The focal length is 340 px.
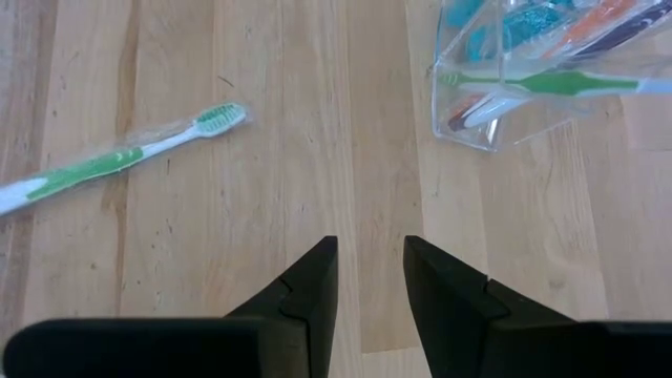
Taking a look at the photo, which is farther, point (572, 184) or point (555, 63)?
point (572, 184)

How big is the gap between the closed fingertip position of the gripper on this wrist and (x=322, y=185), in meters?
0.12

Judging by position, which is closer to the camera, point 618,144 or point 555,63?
point 555,63

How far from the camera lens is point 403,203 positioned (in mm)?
231

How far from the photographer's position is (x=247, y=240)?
209 millimetres

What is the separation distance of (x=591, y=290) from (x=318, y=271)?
26.1 centimetres

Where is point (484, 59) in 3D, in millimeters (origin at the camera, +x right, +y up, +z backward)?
(114, 102, -262)

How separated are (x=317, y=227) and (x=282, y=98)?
0.296 ft

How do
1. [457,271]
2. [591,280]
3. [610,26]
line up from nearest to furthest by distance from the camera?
[457,271], [610,26], [591,280]

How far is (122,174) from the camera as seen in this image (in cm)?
20.2

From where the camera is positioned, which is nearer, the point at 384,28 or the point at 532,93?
the point at 532,93

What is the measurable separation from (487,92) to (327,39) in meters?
0.13

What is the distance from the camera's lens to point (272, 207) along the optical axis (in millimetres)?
215

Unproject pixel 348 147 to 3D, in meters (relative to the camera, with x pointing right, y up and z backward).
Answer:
(0.007, 0.029, -0.231)

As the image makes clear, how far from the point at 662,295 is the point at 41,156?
1.436ft

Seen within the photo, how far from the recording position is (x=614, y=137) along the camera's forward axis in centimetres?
27.4

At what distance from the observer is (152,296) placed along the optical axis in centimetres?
19.4

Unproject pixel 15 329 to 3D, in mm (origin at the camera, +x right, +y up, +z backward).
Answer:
(-173, -74, -179)

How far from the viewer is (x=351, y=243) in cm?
22.0

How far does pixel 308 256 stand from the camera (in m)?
0.09

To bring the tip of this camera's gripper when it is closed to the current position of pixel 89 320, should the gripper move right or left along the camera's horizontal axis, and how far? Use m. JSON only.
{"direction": "left", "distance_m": 0.036}

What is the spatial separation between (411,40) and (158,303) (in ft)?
0.81

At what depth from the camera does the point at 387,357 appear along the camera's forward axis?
21.2cm

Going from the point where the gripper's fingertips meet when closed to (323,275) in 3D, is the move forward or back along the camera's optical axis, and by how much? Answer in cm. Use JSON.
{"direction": "back", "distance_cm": 3.5}

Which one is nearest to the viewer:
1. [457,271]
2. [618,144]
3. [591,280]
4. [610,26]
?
[457,271]

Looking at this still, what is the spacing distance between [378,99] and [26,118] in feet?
0.72

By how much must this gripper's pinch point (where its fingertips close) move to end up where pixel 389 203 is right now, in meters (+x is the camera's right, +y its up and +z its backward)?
(0.024, 0.010, -0.120)
